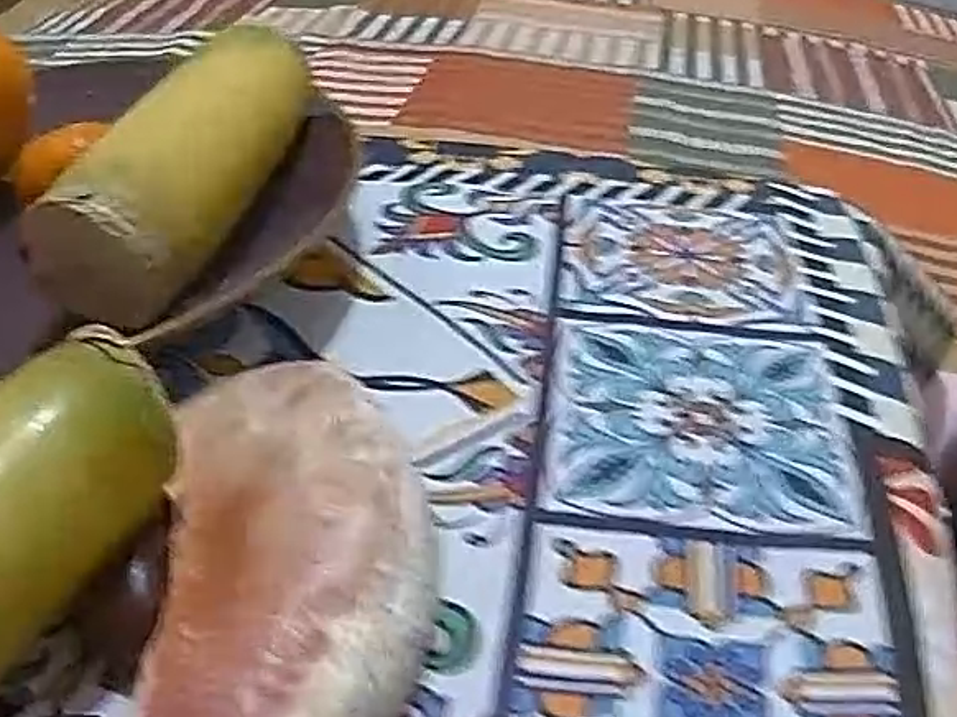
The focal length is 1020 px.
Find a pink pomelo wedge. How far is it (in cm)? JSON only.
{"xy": [291, 637], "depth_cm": 14.7}
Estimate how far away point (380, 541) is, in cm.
15.7
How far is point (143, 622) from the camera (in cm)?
16.4
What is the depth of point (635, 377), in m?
0.217
